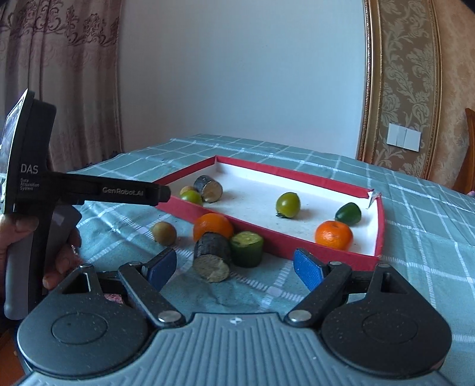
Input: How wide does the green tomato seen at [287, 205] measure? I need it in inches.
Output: Just about 1.3 inches.
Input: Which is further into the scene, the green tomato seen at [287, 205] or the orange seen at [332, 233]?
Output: The green tomato, it's more distant.
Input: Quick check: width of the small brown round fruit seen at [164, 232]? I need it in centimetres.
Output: About 3.0 centimetres.
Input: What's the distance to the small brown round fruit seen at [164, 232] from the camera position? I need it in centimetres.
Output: 23.8 centimetres from the camera.
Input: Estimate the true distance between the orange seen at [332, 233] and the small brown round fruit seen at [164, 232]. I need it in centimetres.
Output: I'd say 18.5 centimetres.
